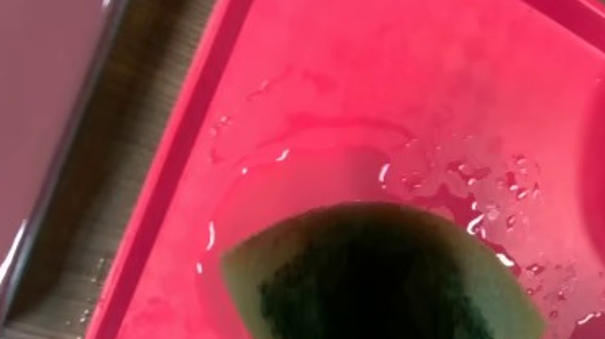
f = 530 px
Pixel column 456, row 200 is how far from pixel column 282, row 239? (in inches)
about 8.0 in

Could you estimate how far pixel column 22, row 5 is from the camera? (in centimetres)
about 21.4 cm

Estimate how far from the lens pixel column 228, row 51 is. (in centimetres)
about 22.8 cm

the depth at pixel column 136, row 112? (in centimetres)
about 23.4 cm

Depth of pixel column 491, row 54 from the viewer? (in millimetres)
about 249 mm

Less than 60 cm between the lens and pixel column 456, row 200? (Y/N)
Y

